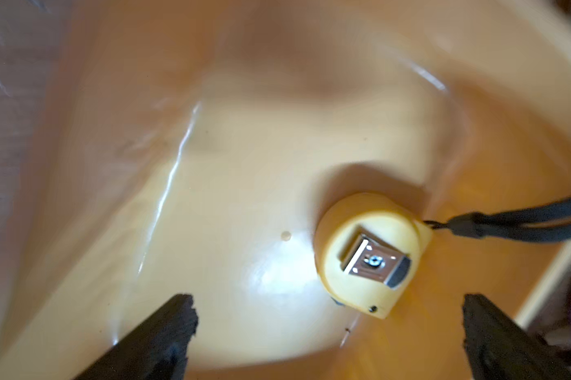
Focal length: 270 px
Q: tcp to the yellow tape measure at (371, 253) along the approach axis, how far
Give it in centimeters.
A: About 4.2 cm.
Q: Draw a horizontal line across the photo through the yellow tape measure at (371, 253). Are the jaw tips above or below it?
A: Below.
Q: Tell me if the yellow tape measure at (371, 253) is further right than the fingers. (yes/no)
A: Yes.
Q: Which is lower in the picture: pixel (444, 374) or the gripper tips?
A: Pixel (444, 374).
